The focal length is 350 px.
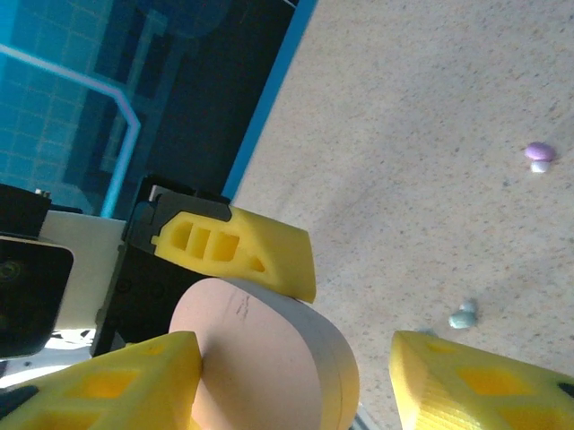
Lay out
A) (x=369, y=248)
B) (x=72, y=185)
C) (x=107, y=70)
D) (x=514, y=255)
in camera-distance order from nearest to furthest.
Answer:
(x=514, y=255)
(x=369, y=248)
(x=107, y=70)
(x=72, y=185)

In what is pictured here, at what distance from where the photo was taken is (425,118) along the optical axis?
15.96 inches

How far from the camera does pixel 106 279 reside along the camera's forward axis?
0.16m

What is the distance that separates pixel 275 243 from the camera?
113mm

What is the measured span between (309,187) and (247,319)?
46.3 cm

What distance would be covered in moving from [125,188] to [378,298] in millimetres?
535

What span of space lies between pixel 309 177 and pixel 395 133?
15.6cm

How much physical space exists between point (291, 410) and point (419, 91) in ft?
1.40

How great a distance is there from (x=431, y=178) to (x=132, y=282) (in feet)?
1.08

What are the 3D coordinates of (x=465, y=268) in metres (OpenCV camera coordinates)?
(0.170, 0.048, 0.336)

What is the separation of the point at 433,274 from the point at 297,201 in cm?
25.7

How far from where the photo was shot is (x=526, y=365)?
0.07m

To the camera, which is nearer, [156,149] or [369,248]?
[369,248]

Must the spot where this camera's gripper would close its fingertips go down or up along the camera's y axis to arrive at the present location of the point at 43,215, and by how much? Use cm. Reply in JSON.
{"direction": "up", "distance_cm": 3.6}

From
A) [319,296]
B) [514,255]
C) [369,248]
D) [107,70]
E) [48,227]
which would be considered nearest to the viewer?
[48,227]

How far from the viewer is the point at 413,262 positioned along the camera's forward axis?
380 millimetres

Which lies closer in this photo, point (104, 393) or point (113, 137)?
point (104, 393)

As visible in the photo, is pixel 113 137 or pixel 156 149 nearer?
pixel 113 137

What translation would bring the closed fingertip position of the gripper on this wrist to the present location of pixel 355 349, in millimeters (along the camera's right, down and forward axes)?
(78, 121, 322)

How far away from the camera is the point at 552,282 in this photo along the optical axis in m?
0.28

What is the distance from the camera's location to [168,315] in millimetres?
161

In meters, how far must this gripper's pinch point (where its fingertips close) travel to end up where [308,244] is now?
0.04

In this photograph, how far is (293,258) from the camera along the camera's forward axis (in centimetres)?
11.3

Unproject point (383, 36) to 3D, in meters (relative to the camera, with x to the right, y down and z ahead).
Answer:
(0.132, -0.254, 0.485)

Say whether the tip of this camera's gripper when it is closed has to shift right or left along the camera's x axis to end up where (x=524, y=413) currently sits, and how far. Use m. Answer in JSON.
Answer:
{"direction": "right", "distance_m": 0.037}

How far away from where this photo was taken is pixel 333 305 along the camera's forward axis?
17.92 inches

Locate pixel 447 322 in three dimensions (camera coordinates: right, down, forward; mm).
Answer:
(155, 100, 338)
